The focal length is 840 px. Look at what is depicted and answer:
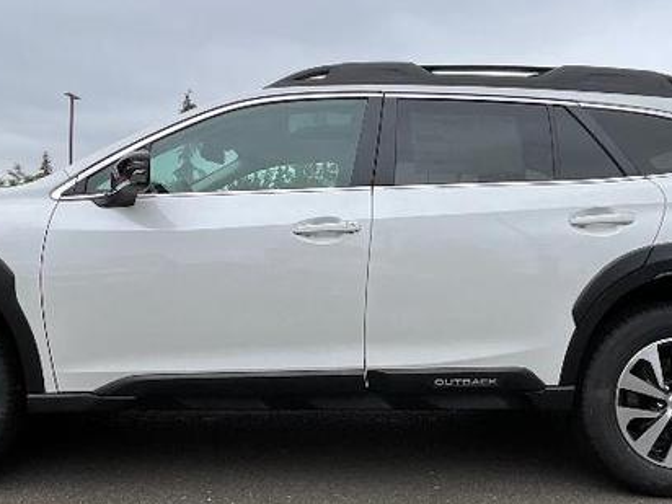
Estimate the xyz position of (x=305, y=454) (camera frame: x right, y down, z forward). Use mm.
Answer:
(-152, 999, 4106)

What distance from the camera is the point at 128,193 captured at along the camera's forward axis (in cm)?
339

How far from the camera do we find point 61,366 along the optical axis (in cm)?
343

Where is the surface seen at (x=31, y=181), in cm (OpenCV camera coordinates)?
(-133, -31, 363)

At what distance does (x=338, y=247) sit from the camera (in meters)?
3.44

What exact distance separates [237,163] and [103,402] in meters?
1.15

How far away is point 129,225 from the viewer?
344cm

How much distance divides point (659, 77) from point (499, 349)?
1576 millimetres

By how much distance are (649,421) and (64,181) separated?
267 centimetres

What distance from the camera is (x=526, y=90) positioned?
12.5ft

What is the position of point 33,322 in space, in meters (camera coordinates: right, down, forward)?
(-1.25, 0.29, 3.40)

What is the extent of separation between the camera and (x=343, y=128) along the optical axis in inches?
146

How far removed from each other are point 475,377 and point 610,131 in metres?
1.26

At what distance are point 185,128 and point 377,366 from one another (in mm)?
1330

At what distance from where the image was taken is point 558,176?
363cm

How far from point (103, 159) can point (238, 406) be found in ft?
4.00

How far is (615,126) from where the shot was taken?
3.75m

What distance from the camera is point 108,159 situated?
360 cm
